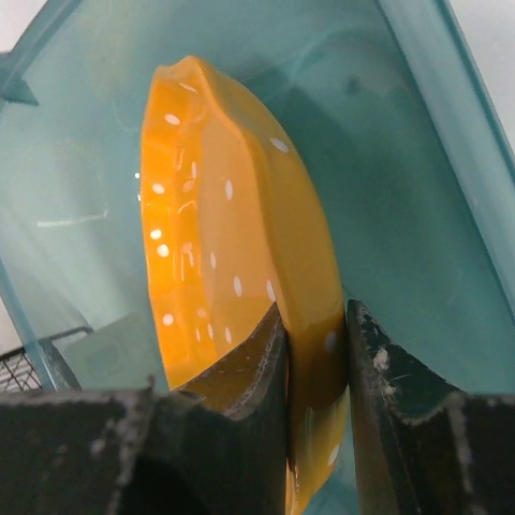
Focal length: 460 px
[request] Give the horizontal offset in the image from the fingertips to the yellow dotted plate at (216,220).
a. right by 4.7 cm b. left by 4.7 cm
[reply] b.
[request] Tell me how much farther the gripper must advance to line up with the yellow dotted plate.
a. 6.3 cm b. 4.2 cm c. 2.8 cm d. 9.3 cm
[reply] a.
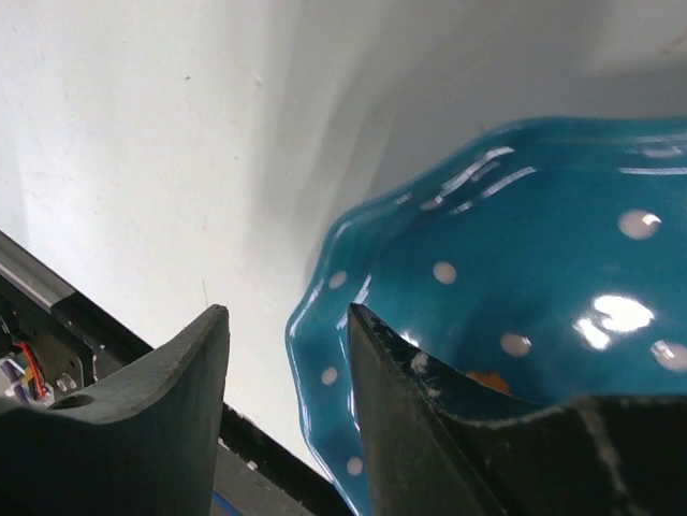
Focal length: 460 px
[request] Give the horizontal offset in the image from the fingertips to the blue dotted plate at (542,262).
a. right by 6.9 cm b. left by 6.9 cm
[reply] a.
